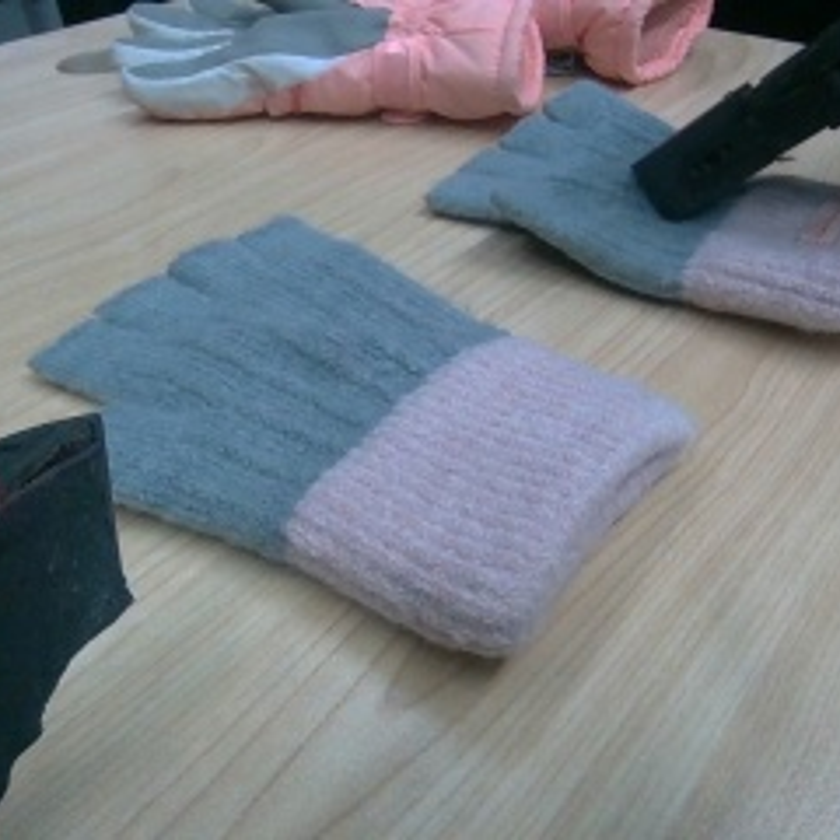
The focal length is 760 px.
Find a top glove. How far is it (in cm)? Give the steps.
Location: (316, 57)
Opposite edges: (117, 59), (540, 59)
Span in the image = 540 - 117 = 423 px
Real span ≈ 19.6 cm
Distance = focal length * real span / span in the image = 760 * 19.6 / 423 = 35.2 cm
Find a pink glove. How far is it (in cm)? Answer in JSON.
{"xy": [642, 43], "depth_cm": 36.9}
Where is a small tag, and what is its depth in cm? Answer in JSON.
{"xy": [834, 215], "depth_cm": 23.1}
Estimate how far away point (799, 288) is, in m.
0.207
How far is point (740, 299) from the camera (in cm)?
21.4
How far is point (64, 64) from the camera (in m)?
0.427
